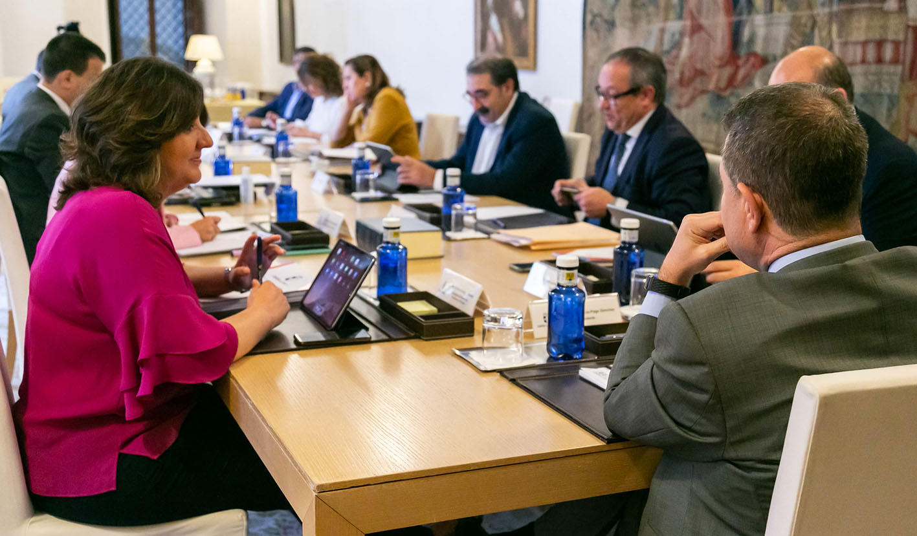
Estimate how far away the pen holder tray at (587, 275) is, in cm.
227.0
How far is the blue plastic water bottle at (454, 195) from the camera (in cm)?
303.3
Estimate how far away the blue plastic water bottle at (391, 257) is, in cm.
216.6
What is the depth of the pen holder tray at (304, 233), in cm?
271.5
